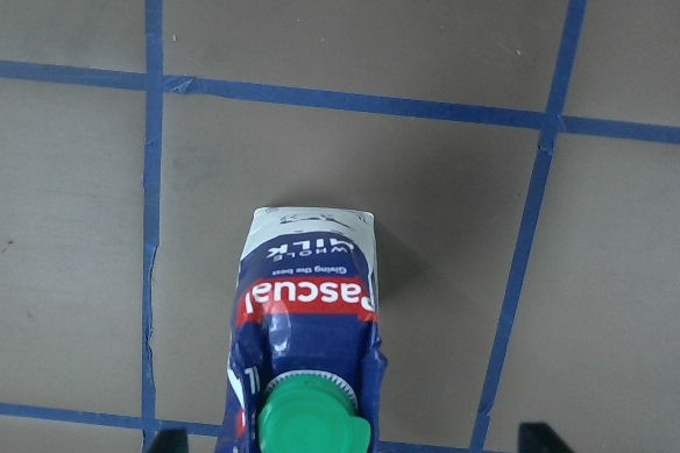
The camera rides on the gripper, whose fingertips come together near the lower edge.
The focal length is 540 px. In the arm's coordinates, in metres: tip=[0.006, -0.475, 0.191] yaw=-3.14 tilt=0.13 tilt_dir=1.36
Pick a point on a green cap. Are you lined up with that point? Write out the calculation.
Green cap: at (313, 437)
Going straight down, the gripper lands at: (348, 427)
Offset right in the image ~ -0.011 m
Offset up in the image ~ -0.003 m
Image right, in the arm's axes = (cos(yaw), sin(yaw)) = (cos(-3.14), sin(-3.14)) = (-1.000, -0.002)
Image up, in the arm's axes = (-sin(yaw), cos(yaw)) = (0.002, -1.000)
Move = offset right * image right + offset up * image up = -0.011 * (-1.000, -0.002) + (-0.003) * (0.002, -1.000) = (0.011, 0.003) m
New position = tip + move = (0.006, -0.475) + (0.011, 0.003) = (0.017, -0.472) m
Length of the move = sqrt(0.011**2 + 0.003**2) = 0.011 m
Lined up (within 0.02 m)? 0.011 < 0.02, so yes
